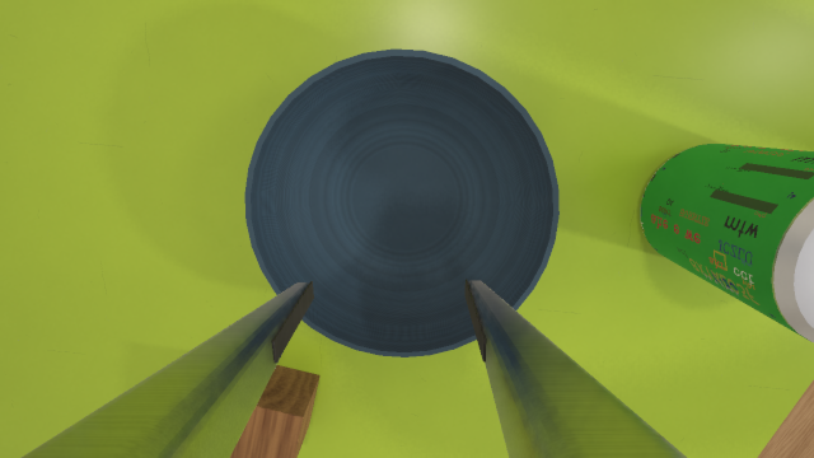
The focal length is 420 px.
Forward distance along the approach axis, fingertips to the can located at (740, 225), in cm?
4.3 cm
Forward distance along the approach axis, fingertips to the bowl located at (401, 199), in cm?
12.6 cm
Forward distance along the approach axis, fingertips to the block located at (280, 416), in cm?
8.8 cm
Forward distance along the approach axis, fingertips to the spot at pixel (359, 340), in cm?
8.5 cm
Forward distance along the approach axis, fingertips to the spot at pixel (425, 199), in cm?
12.6 cm
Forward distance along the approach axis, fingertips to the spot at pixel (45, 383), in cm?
13.6 cm
